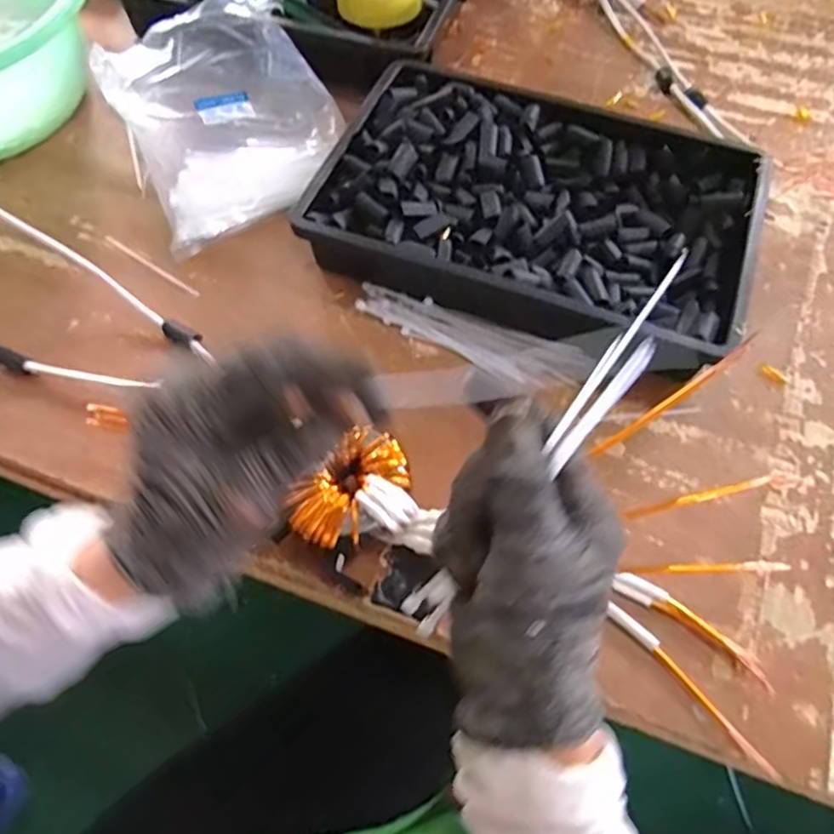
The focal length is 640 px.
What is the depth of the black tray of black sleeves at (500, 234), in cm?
56.9
